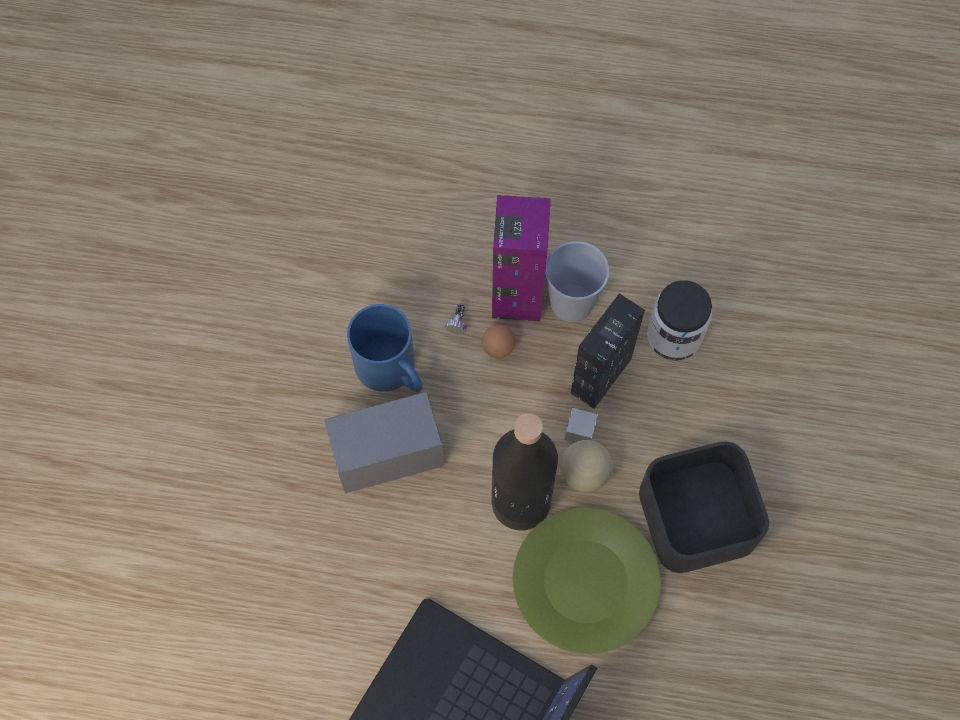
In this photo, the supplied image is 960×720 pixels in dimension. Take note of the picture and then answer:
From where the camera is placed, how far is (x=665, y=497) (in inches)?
69.36

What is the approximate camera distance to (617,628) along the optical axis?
1.692m

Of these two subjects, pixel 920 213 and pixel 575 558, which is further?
pixel 920 213

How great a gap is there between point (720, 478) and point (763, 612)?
178 mm

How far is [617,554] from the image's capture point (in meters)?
1.733

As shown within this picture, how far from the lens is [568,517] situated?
1.740 m

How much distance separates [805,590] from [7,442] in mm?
1045

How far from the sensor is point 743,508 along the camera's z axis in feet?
5.762

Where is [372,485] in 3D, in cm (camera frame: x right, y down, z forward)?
(-13.9, 16.2, 176.7)

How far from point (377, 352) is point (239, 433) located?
21.1cm

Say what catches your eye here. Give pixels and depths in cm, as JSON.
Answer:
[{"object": "jar", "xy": [679, 320], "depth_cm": 173.9}, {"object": "ball", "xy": [498, 341], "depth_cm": 179.8}]

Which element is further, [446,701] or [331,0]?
[331,0]

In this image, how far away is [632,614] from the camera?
1.698 meters

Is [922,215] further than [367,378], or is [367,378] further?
[922,215]

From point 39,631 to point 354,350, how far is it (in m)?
0.523

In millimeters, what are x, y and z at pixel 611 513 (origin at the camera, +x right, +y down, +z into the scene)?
(167, 195, 1741)

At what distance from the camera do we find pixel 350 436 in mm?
1700

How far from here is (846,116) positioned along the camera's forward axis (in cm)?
197.3
